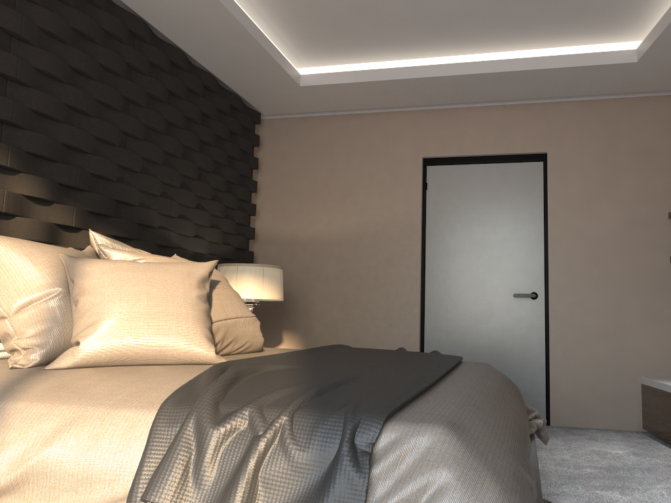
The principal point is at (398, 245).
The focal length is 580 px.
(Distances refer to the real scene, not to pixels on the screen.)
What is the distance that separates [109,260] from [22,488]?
0.80 metres

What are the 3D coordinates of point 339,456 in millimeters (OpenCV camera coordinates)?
(-123, 436, 1190)

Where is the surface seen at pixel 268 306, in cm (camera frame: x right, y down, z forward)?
(-110, 51, 489)

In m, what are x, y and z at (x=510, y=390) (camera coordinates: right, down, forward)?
(0.43, 0.56, 2.24)

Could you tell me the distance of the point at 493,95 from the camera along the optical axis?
4.46 meters

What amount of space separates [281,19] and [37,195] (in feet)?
6.17

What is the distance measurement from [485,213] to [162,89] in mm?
2508

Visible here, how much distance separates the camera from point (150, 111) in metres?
3.47

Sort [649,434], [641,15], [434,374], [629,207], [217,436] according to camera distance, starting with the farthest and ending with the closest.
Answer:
[629,207]
[649,434]
[641,15]
[434,374]
[217,436]

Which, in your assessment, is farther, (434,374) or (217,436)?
(434,374)

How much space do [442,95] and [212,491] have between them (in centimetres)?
375

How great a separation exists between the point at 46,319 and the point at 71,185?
4.08ft

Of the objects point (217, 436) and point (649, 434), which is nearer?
point (217, 436)

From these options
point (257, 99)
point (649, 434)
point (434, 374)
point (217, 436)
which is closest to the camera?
point (217, 436)

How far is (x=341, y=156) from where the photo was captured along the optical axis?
193 inches

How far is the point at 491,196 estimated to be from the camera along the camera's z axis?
15.2 ft

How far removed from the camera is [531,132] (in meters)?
4.58

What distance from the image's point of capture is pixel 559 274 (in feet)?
14.4

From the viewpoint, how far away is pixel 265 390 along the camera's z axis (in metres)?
1.43

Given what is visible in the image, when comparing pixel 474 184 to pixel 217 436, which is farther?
pixel 474 184

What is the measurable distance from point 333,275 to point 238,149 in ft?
4.16

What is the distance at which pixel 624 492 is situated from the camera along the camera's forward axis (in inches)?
105

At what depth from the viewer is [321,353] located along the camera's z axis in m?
2.25
